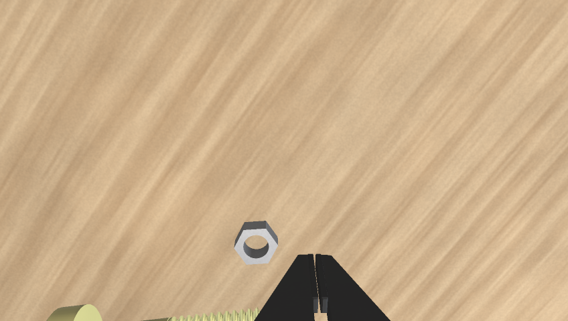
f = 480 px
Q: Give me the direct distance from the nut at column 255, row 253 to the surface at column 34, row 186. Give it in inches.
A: 3.0 in
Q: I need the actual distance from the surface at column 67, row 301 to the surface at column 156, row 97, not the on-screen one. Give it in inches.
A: 3.2 in
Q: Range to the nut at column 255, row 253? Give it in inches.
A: 6.5 in
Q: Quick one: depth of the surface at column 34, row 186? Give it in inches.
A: 6.3 in
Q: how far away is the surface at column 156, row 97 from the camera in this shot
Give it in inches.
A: 6.0 in
